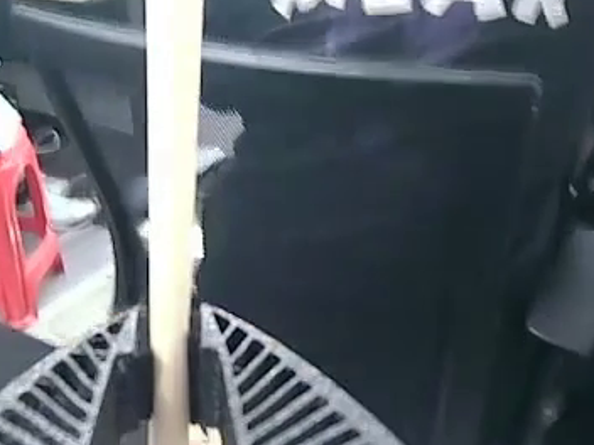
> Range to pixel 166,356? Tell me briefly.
Roughly 130 millimeters from the viewpoint.
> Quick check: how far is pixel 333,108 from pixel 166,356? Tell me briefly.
Best guess: 441 millimeters.
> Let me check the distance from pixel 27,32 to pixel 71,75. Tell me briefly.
Roughly 57 millimeters in a straight line.
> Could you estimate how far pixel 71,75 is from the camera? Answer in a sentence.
Its depth is about 628 millimeters.
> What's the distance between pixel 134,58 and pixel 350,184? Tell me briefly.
About 190 millimeters, straight-line.
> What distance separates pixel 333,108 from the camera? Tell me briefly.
About 556 millimeters from the camera.
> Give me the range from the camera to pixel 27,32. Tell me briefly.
Estimated at 636 millimeters.
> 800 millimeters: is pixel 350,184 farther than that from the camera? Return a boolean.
False
